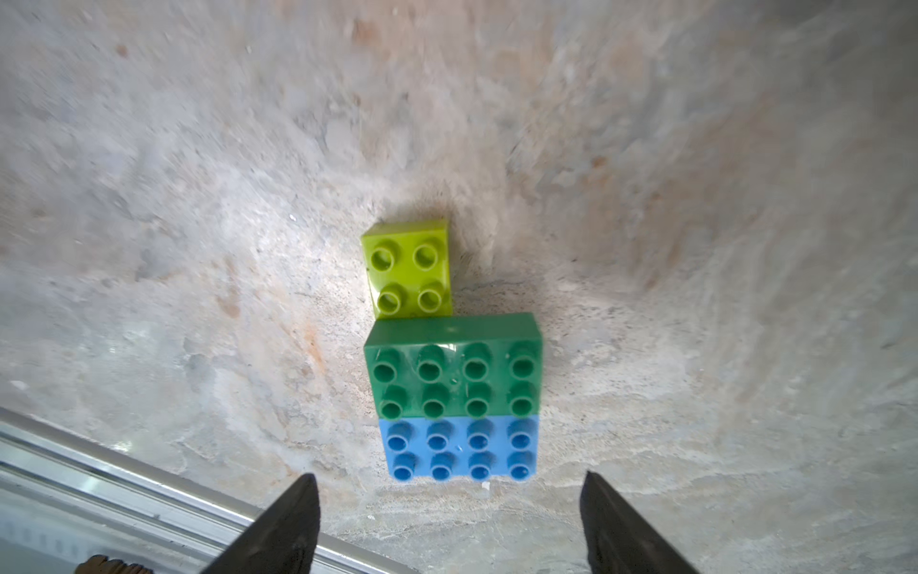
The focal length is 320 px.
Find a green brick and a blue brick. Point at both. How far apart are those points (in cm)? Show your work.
Green brick: pixel (444, 365), depth ≈ 11.7 cm
Blue brick: pixel (451, 447), depth ≈ 13.5 cm
Difference in the image plane ≈ 3.5 cm
Depth difference = 13.5 - 11.7 = 1.8 cm
Distance = √(difference in the image plane² + depth difference²) = √(3.5² + 1.8²) = 3.9 cm
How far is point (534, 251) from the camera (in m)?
0.14
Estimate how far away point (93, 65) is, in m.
0.12
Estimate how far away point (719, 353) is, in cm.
15.3
